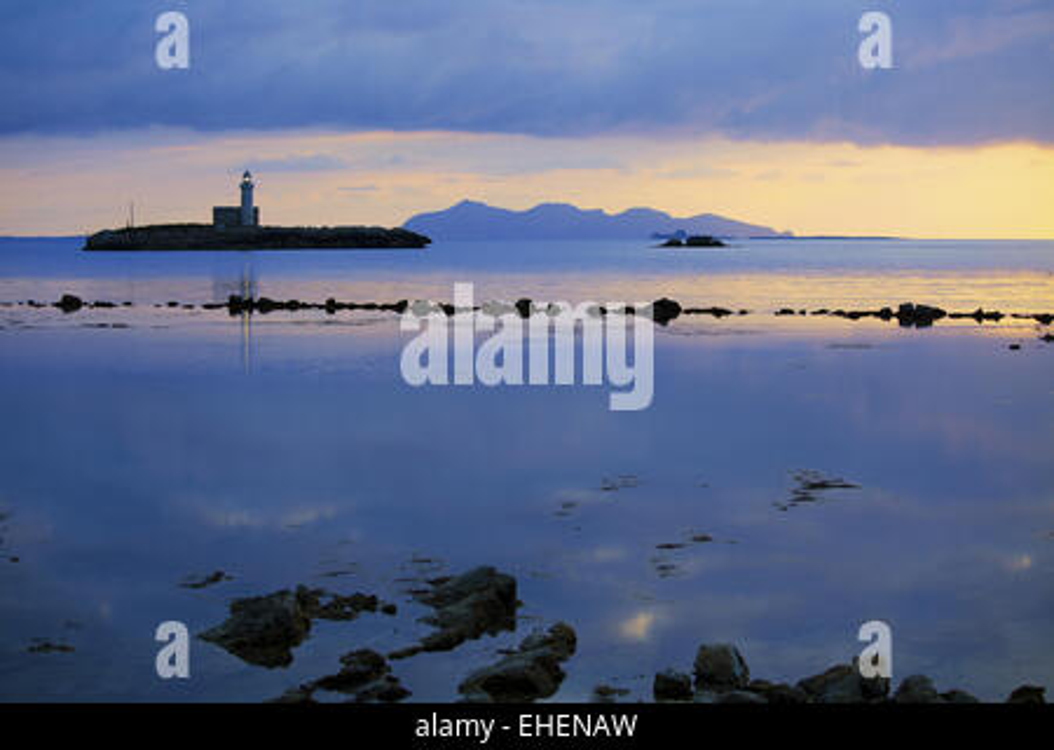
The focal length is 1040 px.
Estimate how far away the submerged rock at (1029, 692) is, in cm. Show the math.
Edge pixels: (1006, 698), (1046, 700)
Actual size ≈ 35.1 cm
Apparent size = sqrt((1046 - 1006)^2 + (700 - 698)^2) = 40 px
Depth = focal length * actual size / apparent size = 1040 * 35.1 / 40 = 912.6 cm
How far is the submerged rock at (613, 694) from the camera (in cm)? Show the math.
Edge pixels: (592, 693), (629, 693)
Actual size ≈ 33.9 cm
Apparent size = 629 - 592 = 37 px
Depth = focal length * actual size / apparent size = 1040 * 33.9 / 37 = 952.9 cm
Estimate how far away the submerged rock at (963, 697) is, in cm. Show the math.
Edge pixels: (941, 696), (978, 698)
Actual size ≈ 31.5 cm
Apparent size = sqrt((978 - 941)^2 + (698 - 696)^2) = 37 px
Depth = focal length * actual size / apparent size = 1040 * 31.5 / 37 = 885.4 cm
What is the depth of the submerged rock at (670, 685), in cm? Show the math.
Edge pixels: (652, 685), (692, 685)
Actual size ≈ 35.8 cm
Apparent size = 692 - 652 = 40 px
Depth = focal length * actual size / apparent size = 1040 * 35.8 / 40 = 930.8 cm
